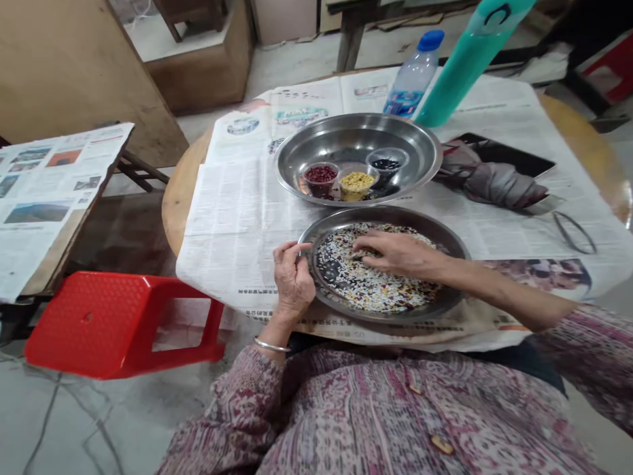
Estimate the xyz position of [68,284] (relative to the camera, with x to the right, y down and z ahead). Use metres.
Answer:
(-0.671, 0.169, 0.437)

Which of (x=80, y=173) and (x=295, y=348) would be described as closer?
(x=295, y=348)

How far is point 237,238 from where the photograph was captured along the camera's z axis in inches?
16.73

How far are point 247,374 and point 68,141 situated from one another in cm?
129.7

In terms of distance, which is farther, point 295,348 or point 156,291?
point 156,291

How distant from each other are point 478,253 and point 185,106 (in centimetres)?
252.0

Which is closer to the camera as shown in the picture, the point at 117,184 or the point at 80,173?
the point at 80,173

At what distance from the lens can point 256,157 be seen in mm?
522

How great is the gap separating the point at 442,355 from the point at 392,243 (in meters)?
0.269

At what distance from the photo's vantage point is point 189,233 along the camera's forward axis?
43.0cm

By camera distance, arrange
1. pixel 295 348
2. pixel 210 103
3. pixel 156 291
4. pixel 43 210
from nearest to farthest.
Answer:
pixel 295 348, pixel 156 291, pixel 43 210, pixel 210 103

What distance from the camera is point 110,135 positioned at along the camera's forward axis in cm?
69.2

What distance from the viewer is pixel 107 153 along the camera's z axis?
2.146 feet

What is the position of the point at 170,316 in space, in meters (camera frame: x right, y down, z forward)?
(-0.636, 0.463, 0.810)

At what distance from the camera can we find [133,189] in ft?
3.924

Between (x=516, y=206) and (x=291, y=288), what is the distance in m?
0.405

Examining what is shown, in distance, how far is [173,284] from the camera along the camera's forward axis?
47.4 centimetres

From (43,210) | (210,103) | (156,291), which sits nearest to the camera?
(156,291)

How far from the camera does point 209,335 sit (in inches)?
26.72

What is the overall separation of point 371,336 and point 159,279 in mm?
496

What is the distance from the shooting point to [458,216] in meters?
0.459

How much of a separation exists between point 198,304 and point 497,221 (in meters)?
0.997

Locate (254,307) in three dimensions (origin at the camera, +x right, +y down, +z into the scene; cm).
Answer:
(-10.8, 16.3, 36.0)
